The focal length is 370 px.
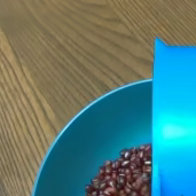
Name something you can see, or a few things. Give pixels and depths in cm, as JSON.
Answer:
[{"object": "bowl", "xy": [59, 195], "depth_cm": 27.0}]

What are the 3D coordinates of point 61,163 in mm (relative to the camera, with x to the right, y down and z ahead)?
(-24, 46, 270)

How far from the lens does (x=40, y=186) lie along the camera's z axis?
254mm

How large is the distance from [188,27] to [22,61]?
0.194 meters

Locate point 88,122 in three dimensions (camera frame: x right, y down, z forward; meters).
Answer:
(-0.005, 0.017, 0.276)

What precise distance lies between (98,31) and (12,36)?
107 millimetres

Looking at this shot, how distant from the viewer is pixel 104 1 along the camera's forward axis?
0.461m

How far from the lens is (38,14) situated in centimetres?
47.8

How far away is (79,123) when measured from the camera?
27.1 cm

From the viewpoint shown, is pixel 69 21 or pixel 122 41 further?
pixel 69 21

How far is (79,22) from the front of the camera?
45.4 centimetres

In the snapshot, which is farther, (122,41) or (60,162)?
(122,41)

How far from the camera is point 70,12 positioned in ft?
1.531

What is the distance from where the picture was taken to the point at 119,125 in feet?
0.962

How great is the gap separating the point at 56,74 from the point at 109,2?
11.4 centimetres

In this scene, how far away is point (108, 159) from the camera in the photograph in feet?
0.987

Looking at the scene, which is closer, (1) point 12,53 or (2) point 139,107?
(2) point 139,107

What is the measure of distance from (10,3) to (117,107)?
0.283 m
